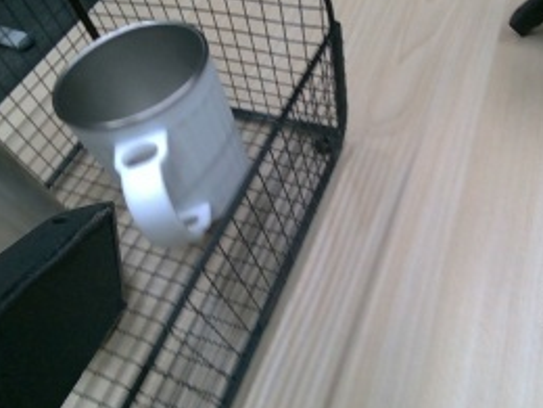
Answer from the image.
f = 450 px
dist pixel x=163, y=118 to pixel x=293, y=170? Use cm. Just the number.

12.1

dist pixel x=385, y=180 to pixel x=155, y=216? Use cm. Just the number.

16.5

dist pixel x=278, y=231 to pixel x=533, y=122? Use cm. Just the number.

19.9

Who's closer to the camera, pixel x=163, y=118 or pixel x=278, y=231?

pixel x=163, y=118

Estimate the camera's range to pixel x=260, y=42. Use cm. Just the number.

42.2

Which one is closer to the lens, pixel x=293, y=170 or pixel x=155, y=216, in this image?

pixel x=155, y=216

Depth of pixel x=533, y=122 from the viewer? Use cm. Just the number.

31.3

